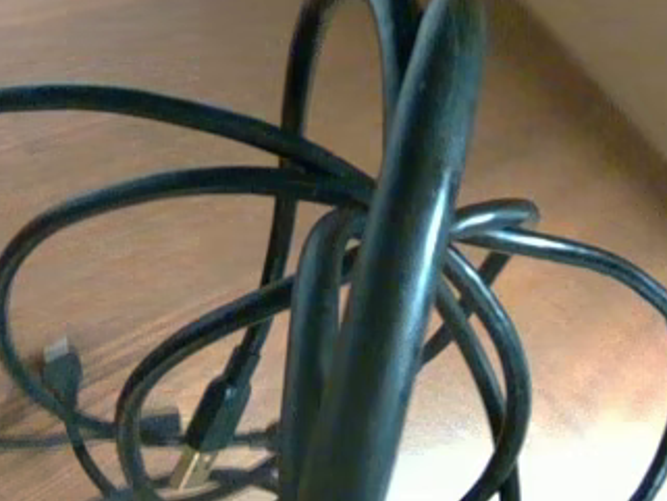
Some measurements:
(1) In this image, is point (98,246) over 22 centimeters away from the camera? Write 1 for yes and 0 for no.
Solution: 1
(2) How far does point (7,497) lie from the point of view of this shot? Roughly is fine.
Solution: Its depth is about 33 centimeters.
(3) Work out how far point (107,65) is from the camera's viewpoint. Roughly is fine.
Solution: 51 centimeters, roughly.
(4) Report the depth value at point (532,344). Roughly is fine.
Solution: Depth: 56 centimeters.
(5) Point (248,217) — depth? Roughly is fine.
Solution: Around 49 centimeters.
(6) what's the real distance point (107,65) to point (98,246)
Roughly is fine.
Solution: About 16 centimeters apart.
